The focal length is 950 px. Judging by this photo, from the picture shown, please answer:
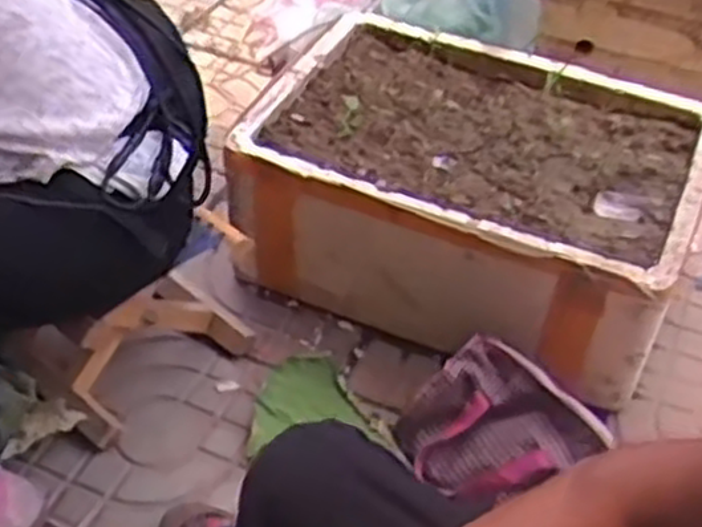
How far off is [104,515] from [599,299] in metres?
0.569

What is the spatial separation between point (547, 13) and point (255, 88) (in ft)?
1.618

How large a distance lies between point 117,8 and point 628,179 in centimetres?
59.3

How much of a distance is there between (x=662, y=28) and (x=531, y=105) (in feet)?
0.899

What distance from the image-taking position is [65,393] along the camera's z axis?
3.545ft

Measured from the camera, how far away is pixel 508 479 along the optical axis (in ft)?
3.102

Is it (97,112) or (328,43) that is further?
(328,43)

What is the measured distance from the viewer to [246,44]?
5.273 ft

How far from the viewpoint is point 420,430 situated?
102.1cm

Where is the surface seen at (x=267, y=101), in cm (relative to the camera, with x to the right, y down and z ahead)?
(-10.1, -19.6, 116.6)

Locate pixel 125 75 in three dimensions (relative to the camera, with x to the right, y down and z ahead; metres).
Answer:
(-0.209, -0.175, 0.897)

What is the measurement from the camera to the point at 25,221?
0.803 meters

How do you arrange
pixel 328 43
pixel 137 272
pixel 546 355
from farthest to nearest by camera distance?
1. pixel 328 43
2. pixel 546 355
3. pixel 137 272

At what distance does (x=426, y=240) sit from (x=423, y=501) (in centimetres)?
54.2

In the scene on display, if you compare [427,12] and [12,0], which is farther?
[427,12]

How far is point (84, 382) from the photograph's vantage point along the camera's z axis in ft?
3.487

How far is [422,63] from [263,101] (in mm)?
219

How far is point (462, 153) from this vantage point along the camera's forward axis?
1153 mm

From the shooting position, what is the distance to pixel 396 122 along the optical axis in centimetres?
117.7

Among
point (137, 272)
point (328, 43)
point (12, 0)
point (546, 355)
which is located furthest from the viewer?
point (328, 43)

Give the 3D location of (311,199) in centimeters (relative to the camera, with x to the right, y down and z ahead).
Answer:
(-4.5, -7.3, 109.5)

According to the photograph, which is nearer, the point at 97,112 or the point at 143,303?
the point at 97,112

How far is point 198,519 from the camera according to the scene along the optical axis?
95.7 centimetres
